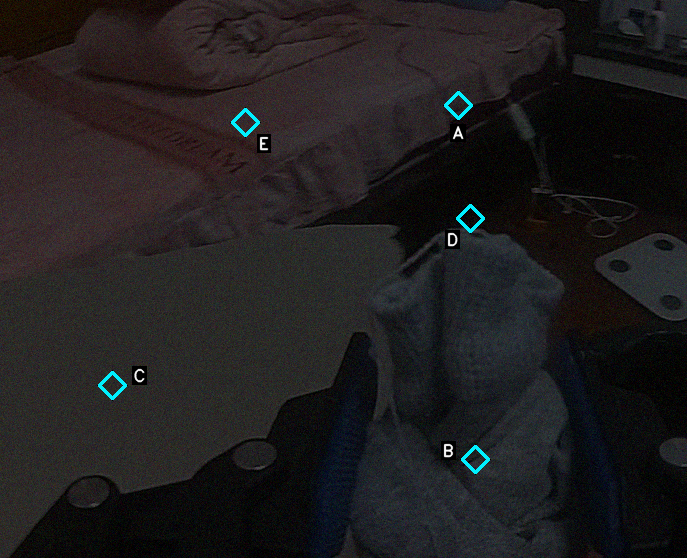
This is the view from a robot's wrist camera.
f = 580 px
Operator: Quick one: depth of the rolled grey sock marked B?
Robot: ~8.9 cm
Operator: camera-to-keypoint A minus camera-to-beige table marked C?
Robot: ~87.8 cm
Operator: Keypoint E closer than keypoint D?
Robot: yes
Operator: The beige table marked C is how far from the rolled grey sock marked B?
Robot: ~43.1 cm
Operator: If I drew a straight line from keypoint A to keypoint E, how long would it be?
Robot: ~55.1 cm
